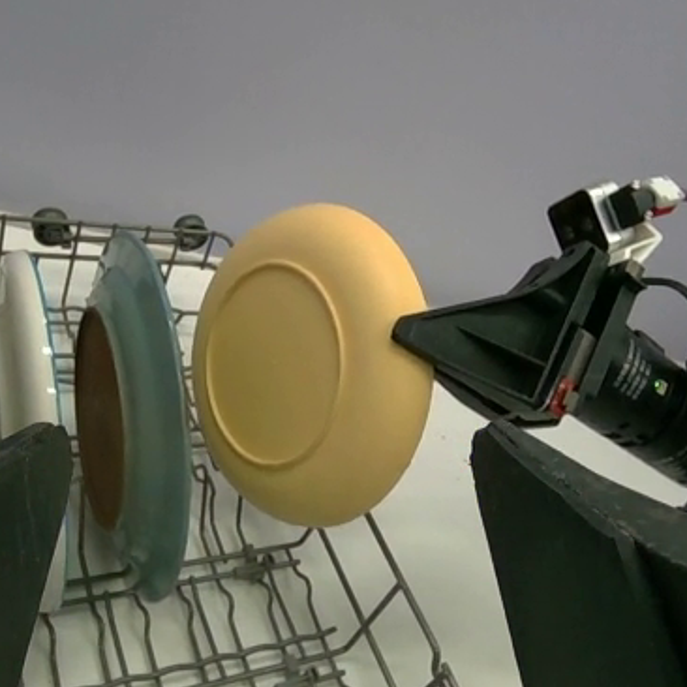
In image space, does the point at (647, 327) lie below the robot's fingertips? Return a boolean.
False.
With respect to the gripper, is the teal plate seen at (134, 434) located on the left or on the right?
From the hand's current position, the teal plate seen at (134, 434) is to the left.
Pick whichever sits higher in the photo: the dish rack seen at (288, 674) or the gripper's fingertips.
In the photo, the gripper's fingertips appear higher than the dish rack seen at (288, 674).
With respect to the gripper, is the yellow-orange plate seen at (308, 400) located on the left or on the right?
From the hand's current position, the yellow-orange plate seen at (308, 400) is to the right.
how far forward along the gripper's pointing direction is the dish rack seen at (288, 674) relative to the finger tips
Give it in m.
For the fingertips to be even with the dish rack seen at (288, 674), the arm must advance 0.055 metres.
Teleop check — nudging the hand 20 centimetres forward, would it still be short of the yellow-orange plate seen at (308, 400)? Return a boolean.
false
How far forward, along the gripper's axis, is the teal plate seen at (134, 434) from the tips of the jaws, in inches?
The forward distance from the fingertips along the gripper's axis to the teal plate seen at (134, 434) is 4.7 inches.
